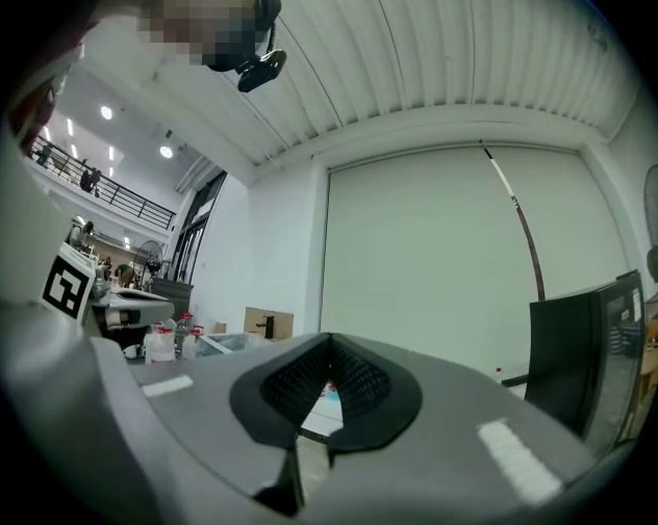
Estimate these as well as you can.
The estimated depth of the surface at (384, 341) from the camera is 3.3ft.
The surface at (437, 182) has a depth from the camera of 3.7ft.
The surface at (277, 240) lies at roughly 4.9ft from the camera.
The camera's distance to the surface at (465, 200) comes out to 3.2ft.
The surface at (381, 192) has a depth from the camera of 4.4ft.
